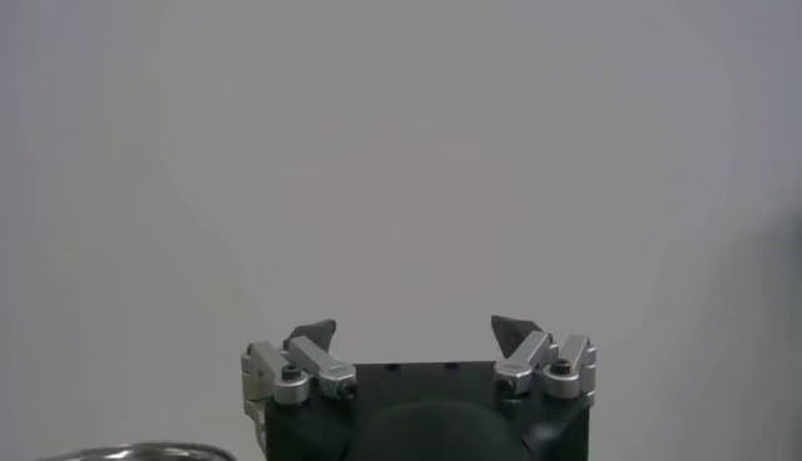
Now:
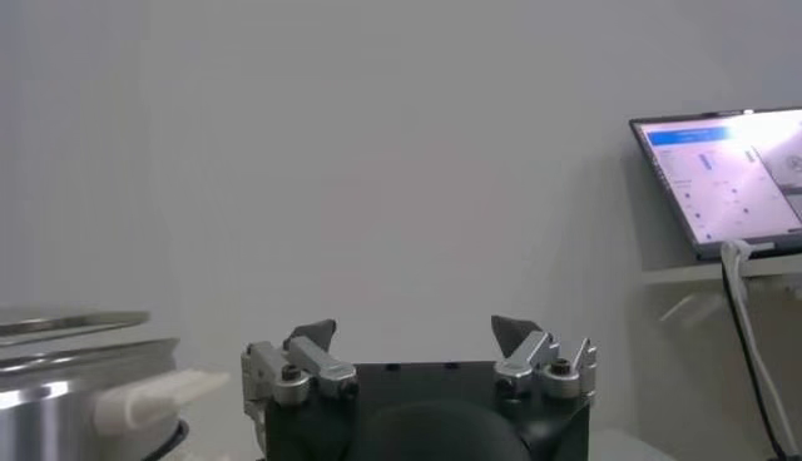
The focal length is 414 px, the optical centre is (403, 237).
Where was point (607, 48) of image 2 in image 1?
[784, 74]
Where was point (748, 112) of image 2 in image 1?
out of view
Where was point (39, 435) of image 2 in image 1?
out of view
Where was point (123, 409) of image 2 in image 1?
out of view
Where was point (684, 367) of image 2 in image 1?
out of view
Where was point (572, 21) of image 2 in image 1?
[730, 43]
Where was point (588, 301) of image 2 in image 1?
[740, 415]
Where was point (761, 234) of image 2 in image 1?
out of view
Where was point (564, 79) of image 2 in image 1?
[715, 121]
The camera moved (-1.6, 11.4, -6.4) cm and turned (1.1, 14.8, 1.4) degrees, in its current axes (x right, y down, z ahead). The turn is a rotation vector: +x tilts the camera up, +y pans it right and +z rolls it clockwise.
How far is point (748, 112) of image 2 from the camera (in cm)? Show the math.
Match in image 1: out of view, so can't triangulate
Depth by eye ≈ 66.0 cm
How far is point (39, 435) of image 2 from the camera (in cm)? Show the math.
Match in image 1: out of view, so can't triangulate
Depth by eye ≈ 20.2 cm
